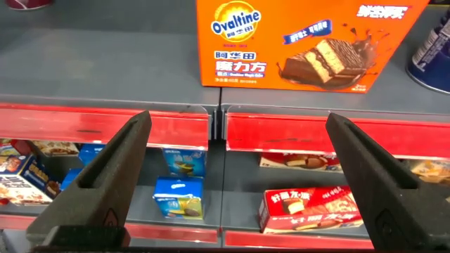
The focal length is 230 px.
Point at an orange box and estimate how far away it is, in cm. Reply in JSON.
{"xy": [309, 42], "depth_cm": 20.0}
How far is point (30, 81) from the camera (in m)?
0.255
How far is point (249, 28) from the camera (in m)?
0.193
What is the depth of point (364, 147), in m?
0.095
